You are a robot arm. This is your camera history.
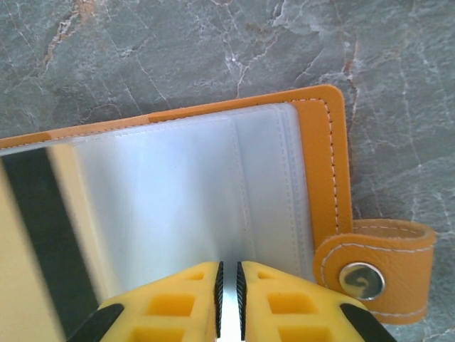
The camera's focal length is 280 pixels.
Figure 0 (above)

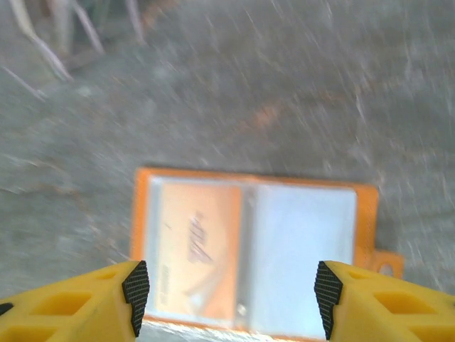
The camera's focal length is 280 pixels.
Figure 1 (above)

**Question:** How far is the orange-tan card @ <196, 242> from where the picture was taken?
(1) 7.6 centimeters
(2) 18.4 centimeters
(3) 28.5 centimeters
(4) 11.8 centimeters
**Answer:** 2

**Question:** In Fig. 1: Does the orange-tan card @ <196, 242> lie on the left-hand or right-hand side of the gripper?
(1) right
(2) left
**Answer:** 2

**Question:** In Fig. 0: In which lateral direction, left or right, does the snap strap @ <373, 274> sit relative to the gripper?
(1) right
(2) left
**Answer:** 1

